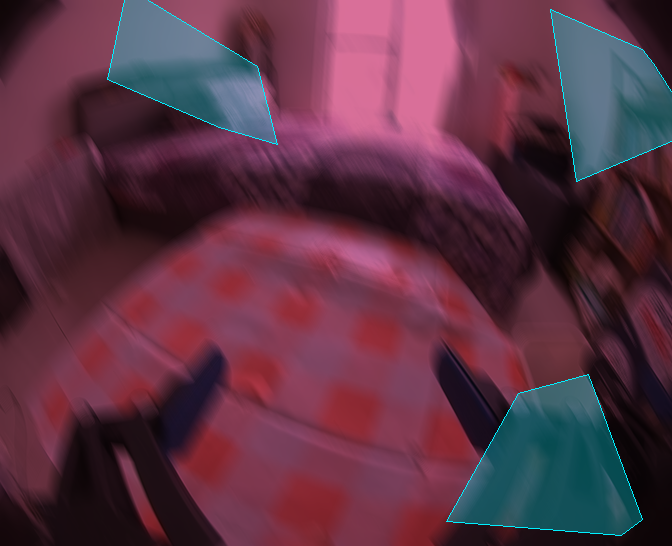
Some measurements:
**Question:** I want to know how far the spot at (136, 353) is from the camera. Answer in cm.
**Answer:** 26 cm

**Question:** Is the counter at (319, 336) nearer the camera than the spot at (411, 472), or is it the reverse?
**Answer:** the spot at (411, 472)

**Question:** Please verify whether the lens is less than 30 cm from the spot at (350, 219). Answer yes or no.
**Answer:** no

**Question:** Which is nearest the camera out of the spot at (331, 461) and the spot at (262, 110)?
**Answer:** the spot at (331, 461)

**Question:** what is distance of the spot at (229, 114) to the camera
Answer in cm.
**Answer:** 130 cm

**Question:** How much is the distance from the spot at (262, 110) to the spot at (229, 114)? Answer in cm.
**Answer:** 40 cm

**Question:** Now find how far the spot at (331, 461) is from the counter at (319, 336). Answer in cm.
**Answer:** 16 cm

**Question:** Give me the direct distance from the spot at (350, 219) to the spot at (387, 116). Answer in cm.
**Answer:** 221 cm

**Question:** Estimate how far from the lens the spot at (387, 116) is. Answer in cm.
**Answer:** 215 cm

